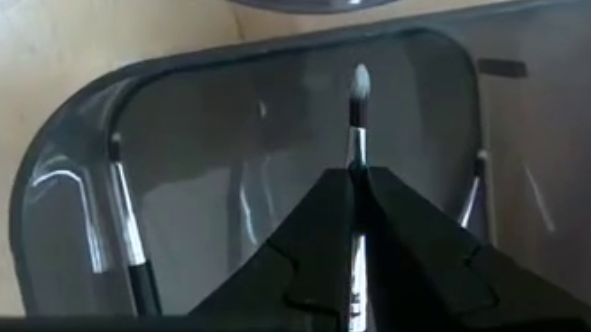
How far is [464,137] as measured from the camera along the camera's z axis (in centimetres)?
19.7

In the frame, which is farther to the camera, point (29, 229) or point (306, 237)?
point (29, 229)

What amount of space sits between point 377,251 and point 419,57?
0.362 ft

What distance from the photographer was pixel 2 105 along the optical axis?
0.514 ft

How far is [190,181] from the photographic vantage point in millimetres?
176

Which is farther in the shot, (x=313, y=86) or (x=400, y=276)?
(x=313, y=86)

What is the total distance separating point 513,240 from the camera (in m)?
0.210

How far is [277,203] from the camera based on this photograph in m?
0.186

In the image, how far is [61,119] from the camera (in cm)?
16.2

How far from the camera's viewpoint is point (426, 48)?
18.5 centimetres

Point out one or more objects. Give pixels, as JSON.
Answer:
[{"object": "thin brush", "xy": [355, 134]}, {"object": "smoky gray bin", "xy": [583, 167]}]

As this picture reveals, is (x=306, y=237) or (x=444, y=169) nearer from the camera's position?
(x=306, y=237)

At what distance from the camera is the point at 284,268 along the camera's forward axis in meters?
0.070

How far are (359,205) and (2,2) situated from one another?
0.114 m

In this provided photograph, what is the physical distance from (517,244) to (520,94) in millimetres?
58

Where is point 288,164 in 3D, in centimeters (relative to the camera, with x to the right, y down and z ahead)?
(-0.2, -0.1, 18.3)

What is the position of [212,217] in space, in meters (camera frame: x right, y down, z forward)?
(-0.025, 0.015, 0.181)

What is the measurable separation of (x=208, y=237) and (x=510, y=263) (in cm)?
12.5
